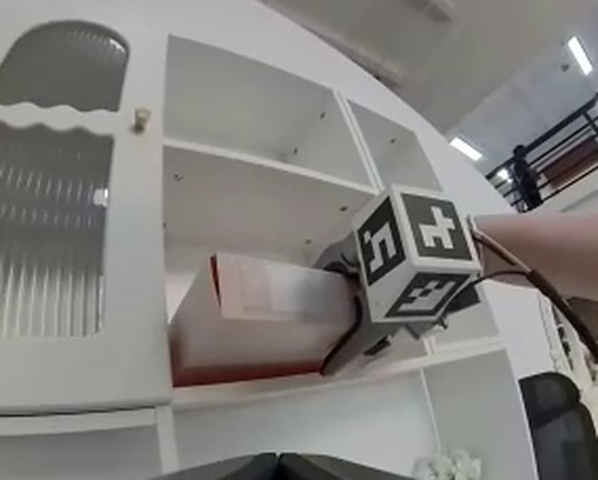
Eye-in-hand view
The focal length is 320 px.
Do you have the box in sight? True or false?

True.

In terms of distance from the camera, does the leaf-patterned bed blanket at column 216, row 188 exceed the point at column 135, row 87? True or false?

I can't see the leaf-patterned bed blanket here.

